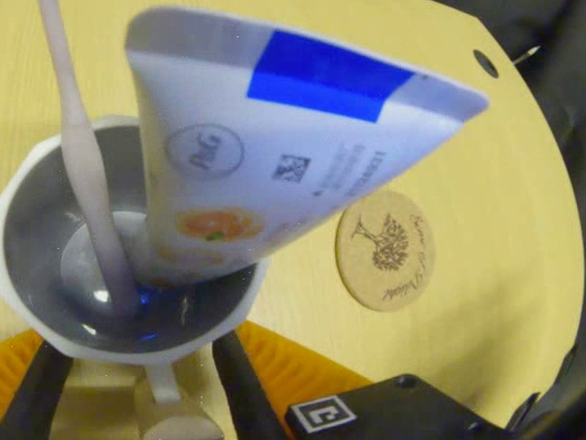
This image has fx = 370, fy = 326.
Question: In this picture, how far from the camera is the point at (x=354, y=308), in centimetres?
Answer: The point at (x=354, y=308) has a depth from the camera of 24.6cm.

Question: In this picture, how far from the camera is the point at (x=303, y=300), in centimetres?
Answer: The point at (x=303, y=300) has a depth from the camera of 23.0cm.

Question: In this picture, how far from the camera is the point at (x=70, y=8), in centimetres?
Answer: The point at (x=70, y=8) has a depth from the camera of 21.6cm.

Question: In this picture, how far from the camera is the point at (x=352, y=376), in centimetres?
Answer: The point at (x=352, y=376) has a depth from the camera of 10.7cm.

Question: In this picture, how far from the camera is the point at (x=5, y=158), in centimetres?
Answer: The point at (x=5, y=158) has a depth from the camera of 16.9cm.

Question: In this picture, how far from the camera is the point at (x=364, y=274), in centimetres?
Answer: The point at (x=364, y=274) has a depth from the camera of 25.3cm.

Question: How much distance separates the camera from the point at (x=354, y=12), in centimetres?
Answer: The point at (x=354, y=12) sits 35.6cm from the camera.

